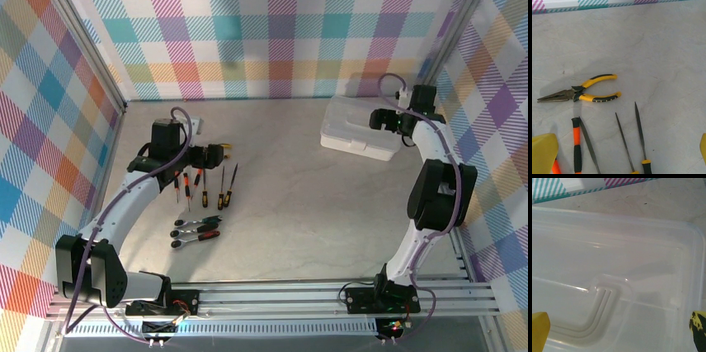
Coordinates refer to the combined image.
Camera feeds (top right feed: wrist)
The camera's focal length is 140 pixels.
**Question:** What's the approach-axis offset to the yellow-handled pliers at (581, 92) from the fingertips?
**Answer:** approximately 0.186 m

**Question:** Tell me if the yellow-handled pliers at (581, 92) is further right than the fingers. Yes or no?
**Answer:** no

